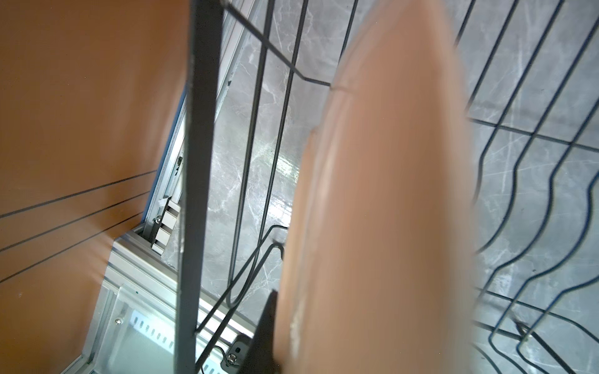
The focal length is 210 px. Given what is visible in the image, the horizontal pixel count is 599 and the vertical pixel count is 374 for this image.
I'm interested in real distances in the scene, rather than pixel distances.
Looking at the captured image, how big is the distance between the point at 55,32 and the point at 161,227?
0.23 m

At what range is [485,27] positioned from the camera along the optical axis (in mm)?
164

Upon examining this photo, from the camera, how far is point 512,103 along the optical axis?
17.2cm

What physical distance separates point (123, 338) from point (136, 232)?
17.4 cm

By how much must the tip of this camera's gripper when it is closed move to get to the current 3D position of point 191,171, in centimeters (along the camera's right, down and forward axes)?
(-3.4, -5.5, -2.2)

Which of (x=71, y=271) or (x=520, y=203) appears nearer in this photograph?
(x=520, y=203)

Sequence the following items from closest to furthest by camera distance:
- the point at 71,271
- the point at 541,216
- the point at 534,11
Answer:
1. the point at 534,11
2. the point at 541,216
3. the point at 71,271

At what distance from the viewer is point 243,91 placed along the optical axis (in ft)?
0.70

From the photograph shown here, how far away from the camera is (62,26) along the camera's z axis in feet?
0.45

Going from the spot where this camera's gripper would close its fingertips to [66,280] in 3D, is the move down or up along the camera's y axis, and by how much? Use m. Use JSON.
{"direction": "down", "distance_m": 0.060}

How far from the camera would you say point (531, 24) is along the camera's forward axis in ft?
0.52

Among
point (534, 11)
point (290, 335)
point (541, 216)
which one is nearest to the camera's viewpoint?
point (290, 335)

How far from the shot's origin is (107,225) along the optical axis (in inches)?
10.73

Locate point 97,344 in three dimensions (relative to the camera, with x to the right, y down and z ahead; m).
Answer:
(-0.344, 0.266, 0.371)

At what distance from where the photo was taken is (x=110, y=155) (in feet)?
0.72

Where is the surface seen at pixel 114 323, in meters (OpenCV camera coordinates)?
(-0.292, 0.216, 0.345)

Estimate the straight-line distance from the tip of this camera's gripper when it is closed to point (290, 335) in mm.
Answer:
27

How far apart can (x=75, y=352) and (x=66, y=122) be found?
0.43 meters

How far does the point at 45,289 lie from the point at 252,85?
12.39 inches

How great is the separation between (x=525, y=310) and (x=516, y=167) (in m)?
0.15

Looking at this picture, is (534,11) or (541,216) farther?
(541,216)

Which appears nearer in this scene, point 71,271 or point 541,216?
point 541,216

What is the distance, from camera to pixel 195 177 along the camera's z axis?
0.07m

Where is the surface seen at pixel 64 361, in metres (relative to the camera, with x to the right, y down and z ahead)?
(-0.383, 0.281, 0.353)

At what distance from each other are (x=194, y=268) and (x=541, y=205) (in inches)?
11.14

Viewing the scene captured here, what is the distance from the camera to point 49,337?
0.28 m

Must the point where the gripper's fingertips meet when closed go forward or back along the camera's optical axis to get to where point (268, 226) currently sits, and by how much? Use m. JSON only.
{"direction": "forward", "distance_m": 0.154}
